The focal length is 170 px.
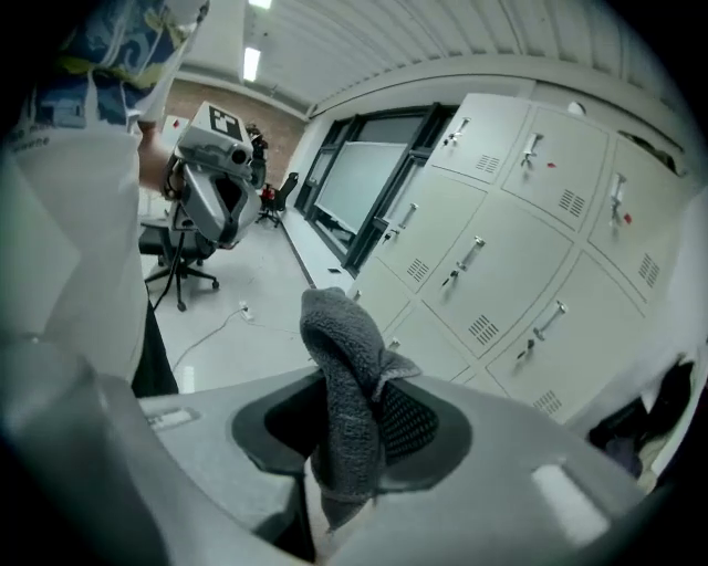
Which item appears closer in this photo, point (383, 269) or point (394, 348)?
point (394, 348)

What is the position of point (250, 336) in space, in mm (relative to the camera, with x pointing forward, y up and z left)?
(1077, -394, 766)

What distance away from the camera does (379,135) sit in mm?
2081

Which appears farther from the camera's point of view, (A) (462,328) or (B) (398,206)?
(B) (398,206)

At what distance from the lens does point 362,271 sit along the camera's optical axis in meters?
0.78

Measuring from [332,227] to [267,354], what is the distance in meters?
2.33

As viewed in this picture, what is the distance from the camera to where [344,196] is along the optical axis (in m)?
2.45

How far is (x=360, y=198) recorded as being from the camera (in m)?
2.15

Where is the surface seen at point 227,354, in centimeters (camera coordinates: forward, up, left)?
(87.9, -46.4, 83.0)

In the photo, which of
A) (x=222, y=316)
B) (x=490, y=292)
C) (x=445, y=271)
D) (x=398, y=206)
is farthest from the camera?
(x=398, y=206)

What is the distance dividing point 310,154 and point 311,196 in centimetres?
109.5

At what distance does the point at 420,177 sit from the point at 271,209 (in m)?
3.38

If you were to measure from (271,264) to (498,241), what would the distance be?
83.47 inches

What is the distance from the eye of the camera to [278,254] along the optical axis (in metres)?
2.20

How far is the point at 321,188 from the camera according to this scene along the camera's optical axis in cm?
305.1

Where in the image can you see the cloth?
(345,387)

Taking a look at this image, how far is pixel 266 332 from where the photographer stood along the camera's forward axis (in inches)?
46.46

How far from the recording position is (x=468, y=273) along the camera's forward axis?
16.96 inches

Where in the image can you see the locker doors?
(520, 254)
